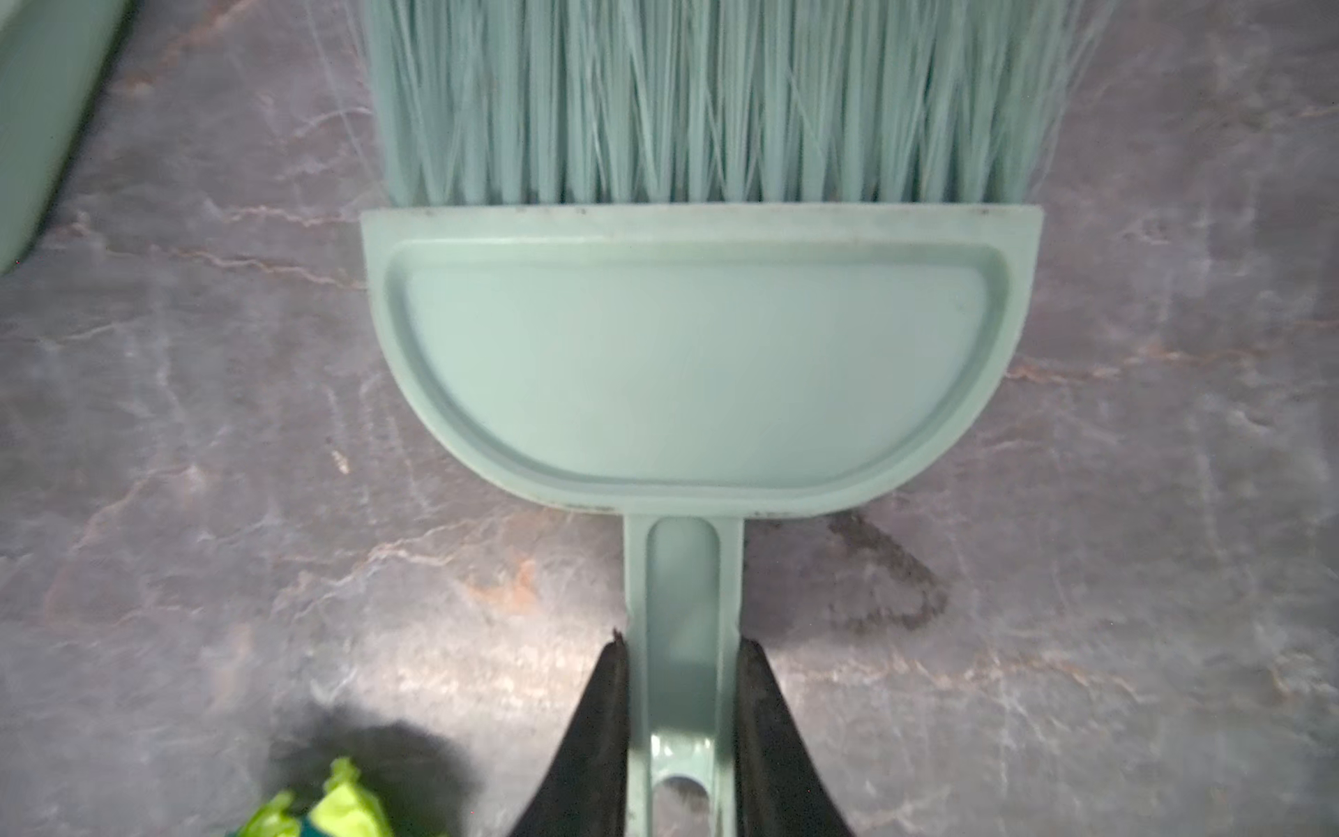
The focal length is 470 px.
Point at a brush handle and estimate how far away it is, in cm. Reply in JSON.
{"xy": [681, 553], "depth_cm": 9.4}
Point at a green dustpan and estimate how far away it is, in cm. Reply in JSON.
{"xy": [681, 367], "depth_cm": 8.8}
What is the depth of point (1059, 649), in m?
0.10
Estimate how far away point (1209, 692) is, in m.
0.10
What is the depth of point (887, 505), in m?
0.10
